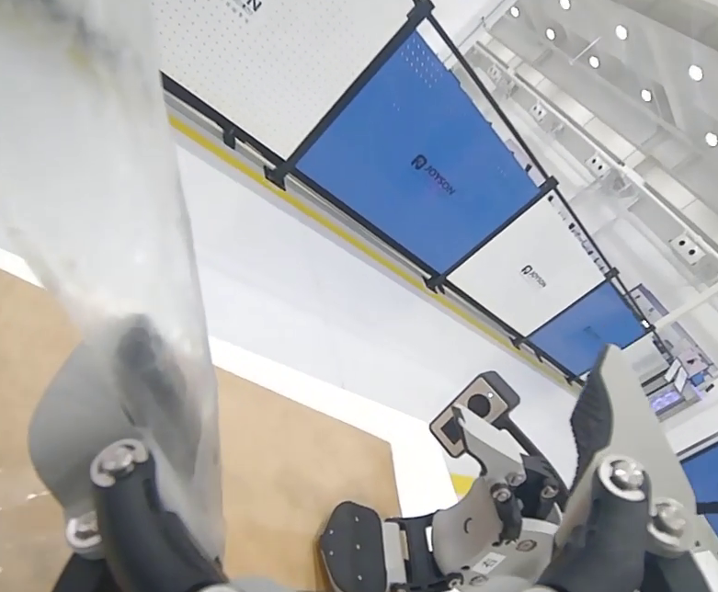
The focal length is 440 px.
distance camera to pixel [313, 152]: 8.0 ft
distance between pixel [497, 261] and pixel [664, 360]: 10.8 ft
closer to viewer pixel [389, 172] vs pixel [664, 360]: pixel [389, 172]
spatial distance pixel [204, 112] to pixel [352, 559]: 7.6 ft
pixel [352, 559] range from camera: 0.8 ft
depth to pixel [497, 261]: 10.9 ft
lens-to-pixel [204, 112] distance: 7.1 ft
